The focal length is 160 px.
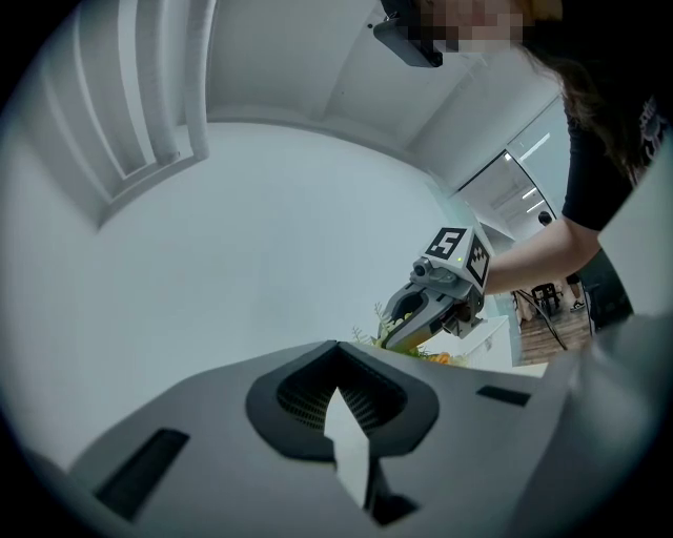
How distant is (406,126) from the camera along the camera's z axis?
1751 mm

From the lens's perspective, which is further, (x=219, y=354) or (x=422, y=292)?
(x=219, y=354)

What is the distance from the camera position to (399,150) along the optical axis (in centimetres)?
192.9

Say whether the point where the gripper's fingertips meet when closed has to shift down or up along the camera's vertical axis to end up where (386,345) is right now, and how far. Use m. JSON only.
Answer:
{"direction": "down", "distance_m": 0.049}

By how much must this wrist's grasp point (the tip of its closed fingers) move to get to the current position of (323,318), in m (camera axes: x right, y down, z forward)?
(-0.054, 0.128, 0.428)

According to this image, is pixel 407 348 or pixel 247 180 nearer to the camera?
pixel 407 348

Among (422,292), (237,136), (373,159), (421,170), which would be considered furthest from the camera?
(421,170)

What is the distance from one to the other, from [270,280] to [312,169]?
0.69 m

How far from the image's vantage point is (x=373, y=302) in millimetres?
635

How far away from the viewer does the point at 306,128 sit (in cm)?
129.6

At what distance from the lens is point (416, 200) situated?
1143 millimetres

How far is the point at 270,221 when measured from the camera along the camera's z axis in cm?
60.9

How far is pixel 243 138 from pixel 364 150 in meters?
0.95

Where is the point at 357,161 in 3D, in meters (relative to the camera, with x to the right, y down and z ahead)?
(0.153, -0.792, 1.047)

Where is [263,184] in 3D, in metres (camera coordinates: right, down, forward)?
(-0.347, -0.394, 0.664)

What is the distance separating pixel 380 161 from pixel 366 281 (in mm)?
1146

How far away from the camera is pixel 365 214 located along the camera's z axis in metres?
0.82

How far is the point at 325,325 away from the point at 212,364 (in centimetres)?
38.3

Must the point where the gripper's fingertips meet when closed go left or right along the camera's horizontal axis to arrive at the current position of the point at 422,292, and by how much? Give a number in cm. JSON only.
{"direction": "right", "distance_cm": 12.3}

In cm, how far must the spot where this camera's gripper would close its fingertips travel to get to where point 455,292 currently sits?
16.5

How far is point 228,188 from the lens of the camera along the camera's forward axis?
1.927 feet

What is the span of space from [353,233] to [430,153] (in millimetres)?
2347

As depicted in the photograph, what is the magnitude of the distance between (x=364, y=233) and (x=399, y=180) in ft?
2.59

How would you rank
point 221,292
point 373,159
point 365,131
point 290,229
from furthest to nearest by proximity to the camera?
point 365,131 > point 373,159 > point 290,229 > point 221,292

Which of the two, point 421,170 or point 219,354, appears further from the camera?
point 421,170

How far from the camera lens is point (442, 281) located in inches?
7.73

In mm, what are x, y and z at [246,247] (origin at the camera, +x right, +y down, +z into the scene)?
(-328, -72, 531)
